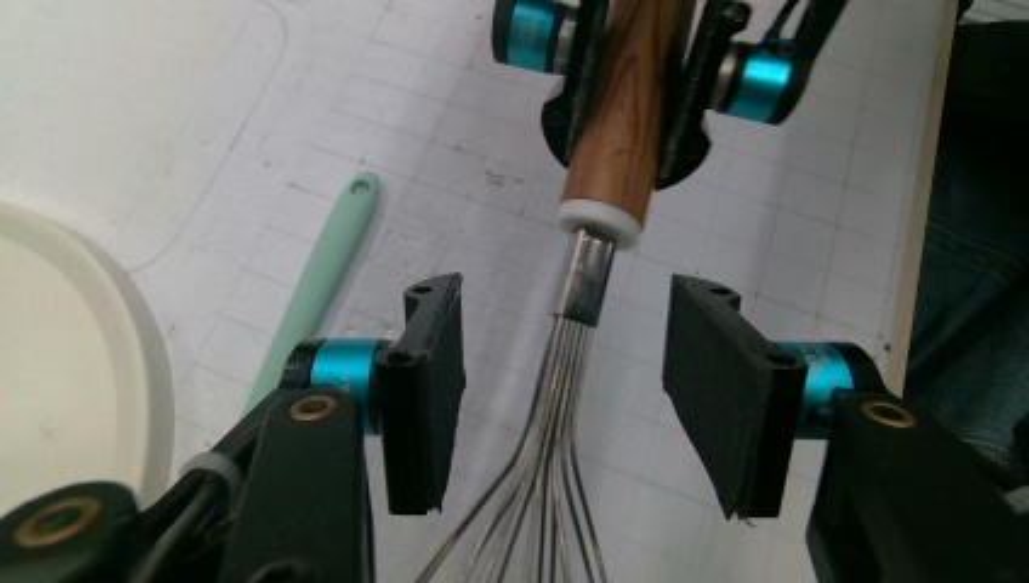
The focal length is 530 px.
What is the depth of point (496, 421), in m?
0.19
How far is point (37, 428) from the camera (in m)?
0.18
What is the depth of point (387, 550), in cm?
17.4
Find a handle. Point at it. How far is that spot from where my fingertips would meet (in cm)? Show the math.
Where the fingertips would meet: pixel (563, 320), depth ≈ 11.2 cm
Handle: pixel (612, 168), depth ≈ 11.3 cm
Ahead = object depth − fingertip depth = 11.3 − 11.2 = 0.1 cm
Right of the fingertips ≈ 1.1 cm
Down from the fingertips ≈ -3.2 cm
Straight-line distance = √(ahead² + right² + down²) = √(0.1² + 1.1² + (-3.2)²) = 3.4 cm
